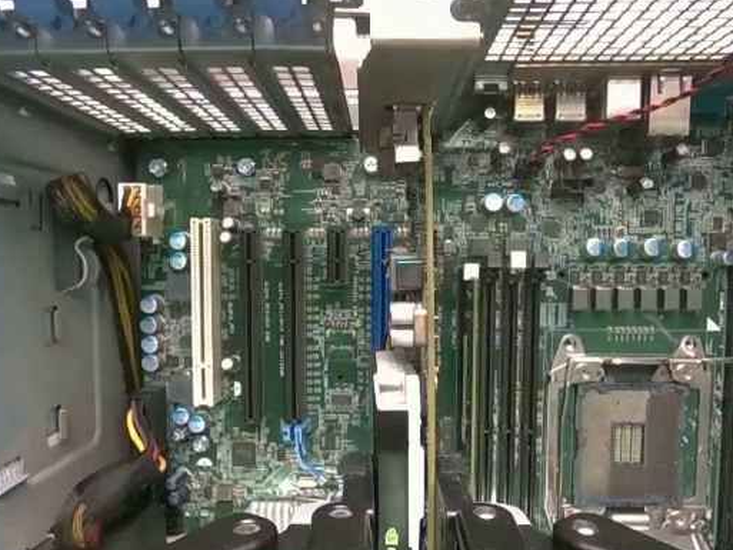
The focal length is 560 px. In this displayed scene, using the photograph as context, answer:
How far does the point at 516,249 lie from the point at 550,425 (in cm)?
8.5

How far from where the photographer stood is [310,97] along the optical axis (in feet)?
0.67

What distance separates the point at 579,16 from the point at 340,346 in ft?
0.54

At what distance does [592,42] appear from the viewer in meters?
0.20

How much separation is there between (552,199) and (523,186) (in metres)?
0.01

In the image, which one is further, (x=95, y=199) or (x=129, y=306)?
(x=129, y=306)

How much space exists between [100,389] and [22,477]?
61 mm

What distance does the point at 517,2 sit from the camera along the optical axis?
0.570 feet

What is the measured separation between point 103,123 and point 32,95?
0.144 feet

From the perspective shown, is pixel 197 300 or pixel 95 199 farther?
pixel 197 300

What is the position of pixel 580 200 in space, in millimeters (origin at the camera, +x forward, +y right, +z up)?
(261, 99, 34)

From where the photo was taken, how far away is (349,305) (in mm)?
266

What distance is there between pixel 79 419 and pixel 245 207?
4.57 inches

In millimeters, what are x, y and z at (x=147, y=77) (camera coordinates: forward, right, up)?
(180, -69, 62)

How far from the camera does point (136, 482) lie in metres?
0.21

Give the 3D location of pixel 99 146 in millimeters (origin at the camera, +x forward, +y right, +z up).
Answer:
(247, -117, 56)

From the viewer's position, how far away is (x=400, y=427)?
0.13 metres

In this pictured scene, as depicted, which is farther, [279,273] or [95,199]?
[279,273]

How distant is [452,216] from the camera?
0.26 metres

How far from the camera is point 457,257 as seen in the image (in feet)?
0.87

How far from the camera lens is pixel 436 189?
0.866ft
